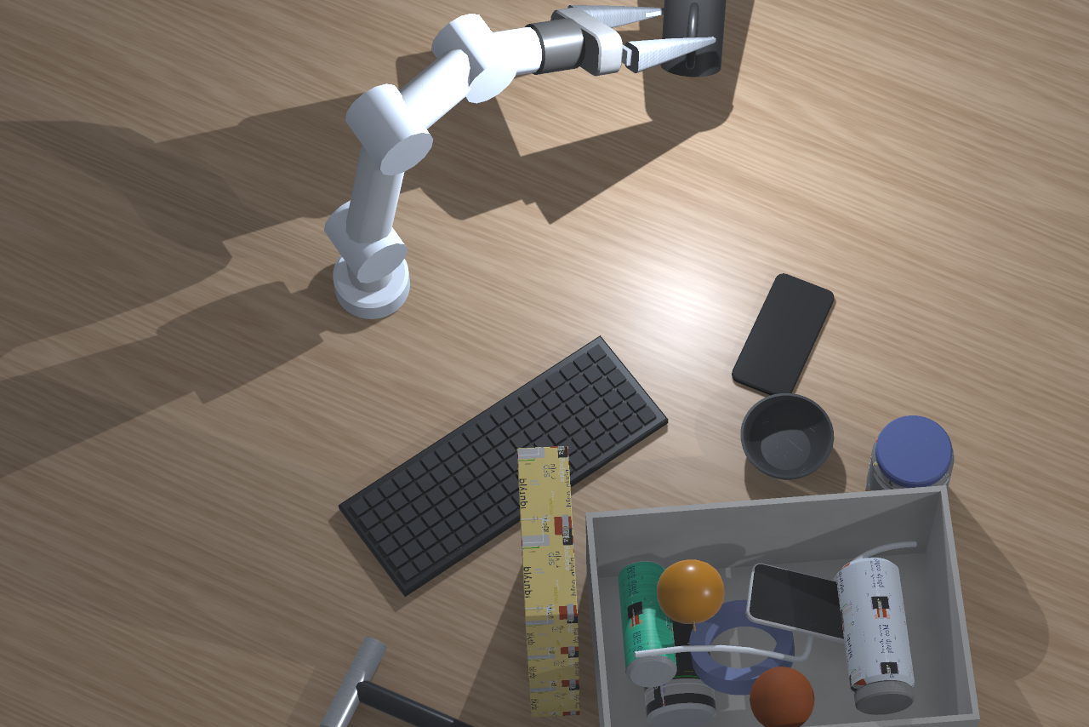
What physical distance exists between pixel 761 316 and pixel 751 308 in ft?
0.06

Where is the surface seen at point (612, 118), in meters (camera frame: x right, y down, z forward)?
(0.081, -0.289, 3.665)

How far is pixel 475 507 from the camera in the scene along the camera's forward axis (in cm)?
342.9

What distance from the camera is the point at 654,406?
3483mm

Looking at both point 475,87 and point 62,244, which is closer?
point 475,87

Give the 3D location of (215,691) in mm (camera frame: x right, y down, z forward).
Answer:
(-355, 354, 3358)

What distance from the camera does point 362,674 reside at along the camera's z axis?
10.947ft

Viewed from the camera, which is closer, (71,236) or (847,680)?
(847,680)

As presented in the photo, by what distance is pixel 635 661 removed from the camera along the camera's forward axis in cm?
321.7

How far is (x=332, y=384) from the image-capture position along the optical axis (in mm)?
3518

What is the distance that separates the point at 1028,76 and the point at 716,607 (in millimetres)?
842

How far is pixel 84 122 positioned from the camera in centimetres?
367.6

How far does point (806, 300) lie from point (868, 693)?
22.17 inches

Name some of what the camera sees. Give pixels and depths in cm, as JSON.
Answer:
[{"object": "mug", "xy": [695, 25], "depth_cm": 345.5}, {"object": "keyboard", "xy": [481, 466], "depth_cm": 345.1}]

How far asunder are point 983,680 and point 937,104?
2.366 ft

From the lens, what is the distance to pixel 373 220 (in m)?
3.40

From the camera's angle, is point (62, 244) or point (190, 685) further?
point (62, 244)

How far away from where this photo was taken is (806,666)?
3356mm
